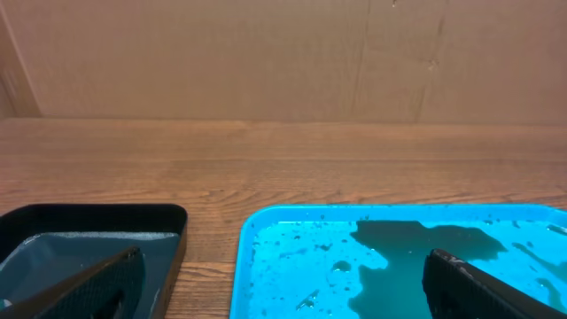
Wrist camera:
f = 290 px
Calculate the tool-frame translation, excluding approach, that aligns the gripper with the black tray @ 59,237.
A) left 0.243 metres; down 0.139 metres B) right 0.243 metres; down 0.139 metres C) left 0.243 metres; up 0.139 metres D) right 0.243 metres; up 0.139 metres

A) left 0.243 metres; down 0.139 metres

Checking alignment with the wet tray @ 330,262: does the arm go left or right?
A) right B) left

A) right

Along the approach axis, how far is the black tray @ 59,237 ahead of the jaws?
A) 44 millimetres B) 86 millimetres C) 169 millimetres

C) 169 millimetres

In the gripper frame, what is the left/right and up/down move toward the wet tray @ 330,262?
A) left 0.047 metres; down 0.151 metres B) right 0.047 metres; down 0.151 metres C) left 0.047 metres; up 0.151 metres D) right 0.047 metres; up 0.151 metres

B) right 0.047 metres; down 0.151 metres

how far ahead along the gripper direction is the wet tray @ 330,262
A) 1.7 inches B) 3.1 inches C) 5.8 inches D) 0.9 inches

C) 5.8 inches

